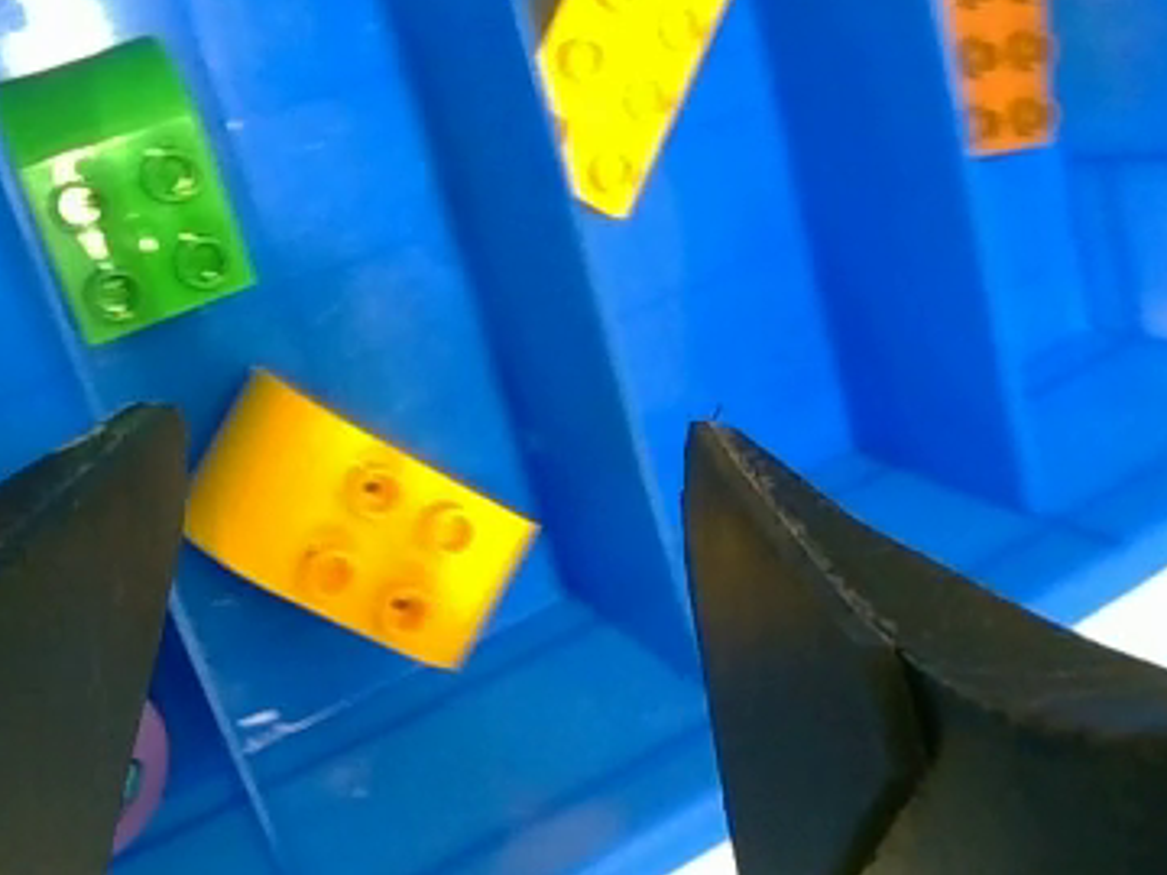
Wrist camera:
Which way could the orange block seen at 993,11 slide in the image and risk hitting the long yellow block seen at 640,34, right or left? left
If a finger tracing straight across the picture must touch the orange block seen at 993,11 before the green block seen at 128,192, does it start from the right or left? right
After mirroring the image top-to-bottom, which would appear higher, the green block seen at 128,192 or the orange block seen at 993,11? the green block
